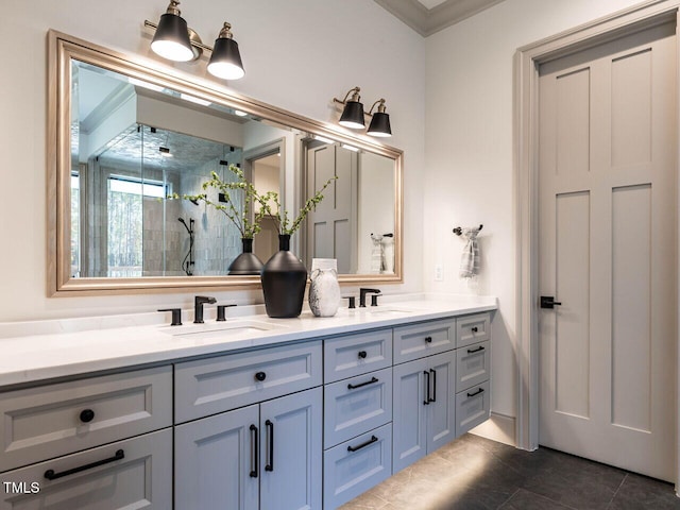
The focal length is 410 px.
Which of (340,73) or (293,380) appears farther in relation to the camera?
(340,73)

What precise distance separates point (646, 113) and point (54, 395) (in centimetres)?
282

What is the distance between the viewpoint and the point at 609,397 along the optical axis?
227 centimetres

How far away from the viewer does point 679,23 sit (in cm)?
200

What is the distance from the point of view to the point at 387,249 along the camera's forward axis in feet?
9.08

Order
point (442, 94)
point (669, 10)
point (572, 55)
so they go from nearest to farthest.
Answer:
point (669, 10)
point (572, 55)
point (442, 94)

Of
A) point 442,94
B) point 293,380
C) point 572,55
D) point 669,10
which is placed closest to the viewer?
point 293,380

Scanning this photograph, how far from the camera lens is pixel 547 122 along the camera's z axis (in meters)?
2.54

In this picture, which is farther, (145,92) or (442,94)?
(442,94)

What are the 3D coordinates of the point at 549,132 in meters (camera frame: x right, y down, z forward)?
(1.30, -0.76, 2.53)

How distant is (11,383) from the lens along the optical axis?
89cm

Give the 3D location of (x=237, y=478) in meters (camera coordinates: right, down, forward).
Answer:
(-0.32, 0.69, 1.27)

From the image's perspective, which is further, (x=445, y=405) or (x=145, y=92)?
(x=445, y=405)

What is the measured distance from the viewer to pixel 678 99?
6.63ft

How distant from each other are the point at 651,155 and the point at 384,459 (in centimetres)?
206

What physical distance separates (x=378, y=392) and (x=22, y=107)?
1690mm

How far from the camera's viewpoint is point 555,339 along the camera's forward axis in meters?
2.49

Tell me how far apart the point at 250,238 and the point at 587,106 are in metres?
2.07

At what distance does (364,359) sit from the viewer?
1.70 m

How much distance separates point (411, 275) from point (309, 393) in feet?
5.32

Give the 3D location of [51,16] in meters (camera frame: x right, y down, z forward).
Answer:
(-1.01, -0.84, 1.43)

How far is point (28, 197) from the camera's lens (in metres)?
1.39

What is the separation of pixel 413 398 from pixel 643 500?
3.93ft
